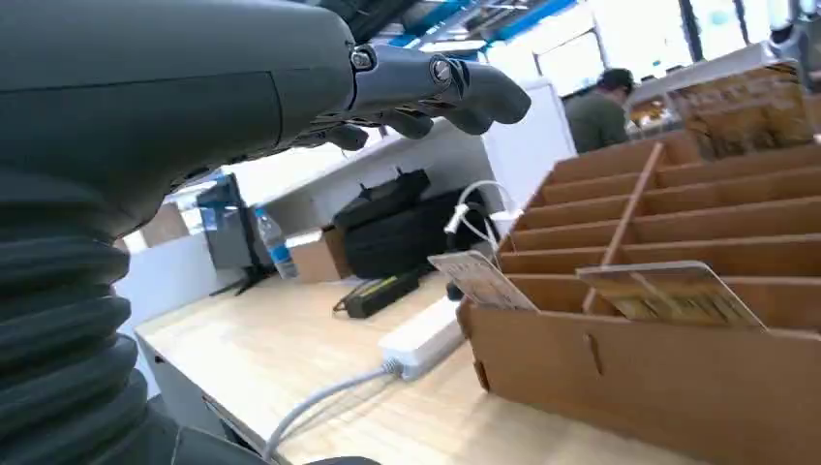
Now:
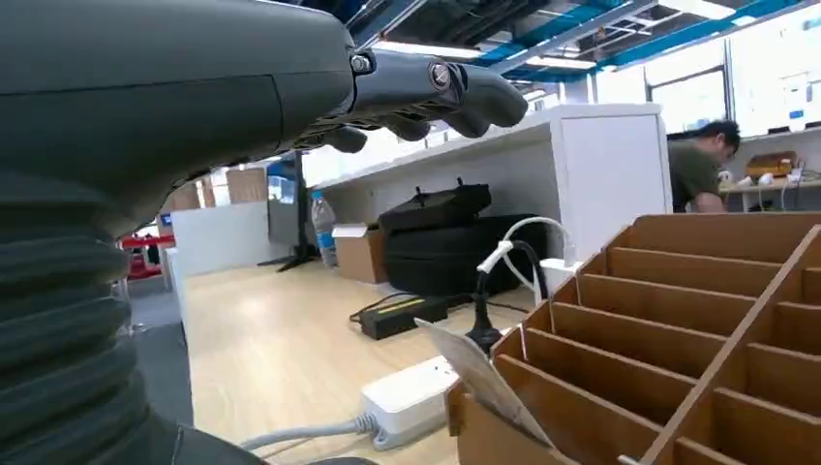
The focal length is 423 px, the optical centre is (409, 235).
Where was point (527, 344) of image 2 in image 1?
[502, 265]
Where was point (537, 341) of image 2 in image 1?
[510, 260]
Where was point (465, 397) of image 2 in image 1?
[471, 308]
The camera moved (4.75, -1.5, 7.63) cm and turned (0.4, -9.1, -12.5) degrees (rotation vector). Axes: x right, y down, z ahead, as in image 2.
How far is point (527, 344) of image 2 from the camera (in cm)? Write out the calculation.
Match in image 1: (502, 265)
Lens distortion: small
Corrected for the turn = (502, 265) rotated by (-0.4, 9.1, 12.5) degrees = (565, 297)
Parallax in y = 297 - 344 = -47 px
Pixels from centre = 297 - 235 = 62 px
Depth = (focal length · move down - pixels from centre · move ahead) / parallax = (423 · (-1.5) - 62 · 7.63) / (-47) = (-634.5 - 473.06) / (-47) = -1107.56 / (-47) = 23.6 cm
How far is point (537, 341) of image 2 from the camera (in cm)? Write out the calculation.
Match in image 1: (510, 260)
Lens distortion: small
Corrected for the turn = (510, 260) rotated by (-0.4, 9.1, 12.5) degrees = (575, 294)
Parallax in y = 294 - 341 = -47 px
Pixels from centre = 294 - 235 = 59 px
Depth = (focal length · move down - pixels from centre · move ahead) / parallax = (423 · (-1.5) - 59 · 7.63) / (-47) = (-634.5 - 450.17) / (-47) = -1084.67 / (-47) = 23.1 cm
